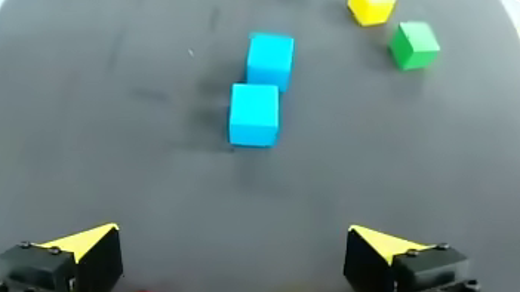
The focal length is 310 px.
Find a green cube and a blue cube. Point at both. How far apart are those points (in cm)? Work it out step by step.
Green cube: pixel (414, 46), depth ≈ 21.6 cm
Blue cube: pixel (255, 103), depth ≈ 19.7 cm
Offset across the image ≈ 14.0 cm
Depth offset = 21.6 - 19.7 = 1.9 cm
Straight-line distance = √(offset across the image² + depth offset²) = √(14.0² + 1.9²) = 14.1 cm
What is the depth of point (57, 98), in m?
0.241
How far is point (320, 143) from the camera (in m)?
0.214
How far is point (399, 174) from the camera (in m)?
0.199
